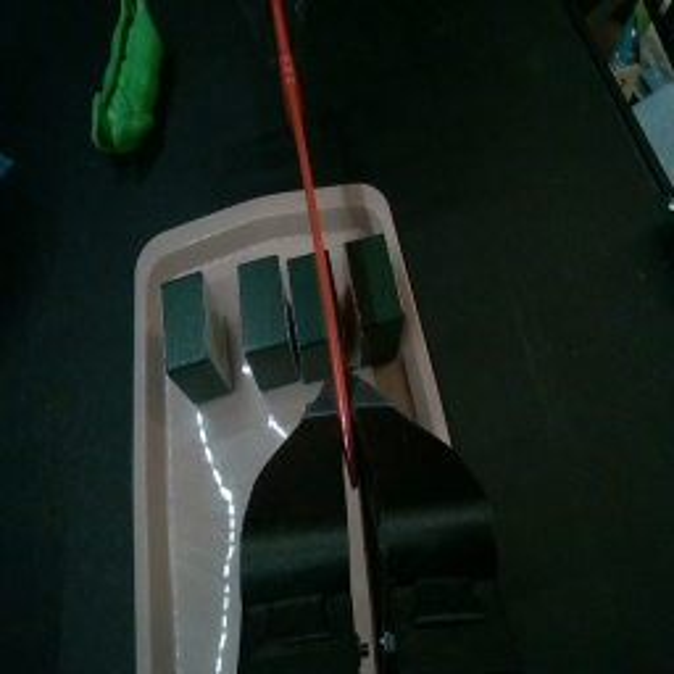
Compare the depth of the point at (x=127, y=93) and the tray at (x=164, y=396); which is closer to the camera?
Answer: tray at (x=164, y=396)
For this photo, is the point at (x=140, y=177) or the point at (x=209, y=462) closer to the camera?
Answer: point at (x=209, y=462)
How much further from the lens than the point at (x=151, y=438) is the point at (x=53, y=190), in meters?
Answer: 0.065
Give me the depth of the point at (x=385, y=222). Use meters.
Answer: 0.266
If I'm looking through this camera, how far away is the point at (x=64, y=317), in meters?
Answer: 0.263
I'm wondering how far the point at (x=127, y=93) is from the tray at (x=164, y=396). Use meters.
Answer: 0.180
